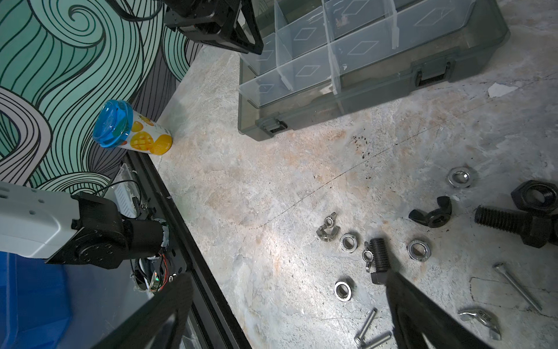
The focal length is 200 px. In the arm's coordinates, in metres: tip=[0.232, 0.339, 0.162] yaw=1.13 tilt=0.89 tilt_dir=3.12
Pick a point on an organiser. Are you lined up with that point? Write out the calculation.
Organiser: at (359, 45)
Where the gripper would land if lowered vertically: (346, 261)
Gap right in the image ~ 0.047 m
Gap up in the image ~ 0.235 m
Image right, in the arm's axes = (cos(yaw), sin(yaw)) = (cos(1.13), sin(1.13)) = (0.427, 0.904)
Image up, in the arm's axes = (-sin(yaw), cos(yaw)) = (-0.904, 0.427)
Move = gap right * image right + gap up * image up = 0.047 * (0.427, 0.904) + 0.235 * (-0.904, 0.427) = (-0.192, 0.143) m
Target = tip + move = (0.232, 0.339) + (-0.192, 0.143) = (0.040, 0.482) m
Distance to move = sqrt((-0.192)**2 + 0.143**2) = 0.239 m
Lined up (within 0.02 m)? 0.239 >= 0.02, so no
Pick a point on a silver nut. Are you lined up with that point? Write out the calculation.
Silver nut: at (460, 178)
Where the gripper would land if lowered vertically: (346, 261)
Gap right in the image ~ 0.120 m
Gap up in the image ~ 0.078 m
Image right, in the arm's axes = (cos(yaw), sin(yaw)) = (cos(1.13), sin(1.13)) = (0.427, 0.904)
Image up, in the arm's axes = (-sin(yaw), cos(yaw)) = (-0.904, 0.427)
Move = gap right * image right + gap up * image up = 0.120 * (0.427, 0.904) + 0.078 * (-0.904, 0.427) = (-0.019, 0.142) m
Target = tip + move = (0.232, 0.339) + (-0.019, 0.142) = (0.213, 0.481) m
Distance to move = sqrt((-0.019)**2 + 0.142**2) = 0.143 m
Lined up (within 0.02 m)? 0.143 >= 0.02, so no
